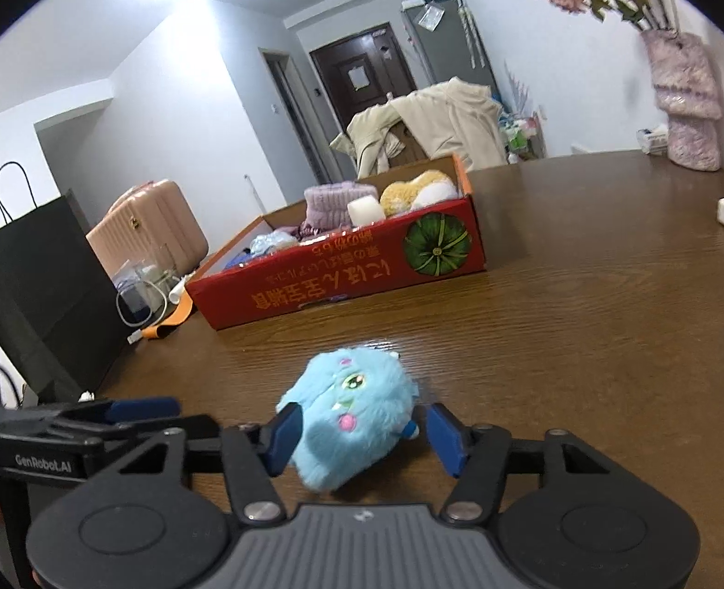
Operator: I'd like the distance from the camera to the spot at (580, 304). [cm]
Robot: 21.1 cm
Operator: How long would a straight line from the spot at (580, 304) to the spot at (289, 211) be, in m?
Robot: 0.449 m
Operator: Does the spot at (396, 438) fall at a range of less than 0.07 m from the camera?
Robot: no
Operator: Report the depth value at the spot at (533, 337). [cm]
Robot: 20.5 cm
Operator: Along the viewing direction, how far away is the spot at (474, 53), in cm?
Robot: 222.7 cm
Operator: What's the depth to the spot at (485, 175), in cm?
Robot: 55.3 cm
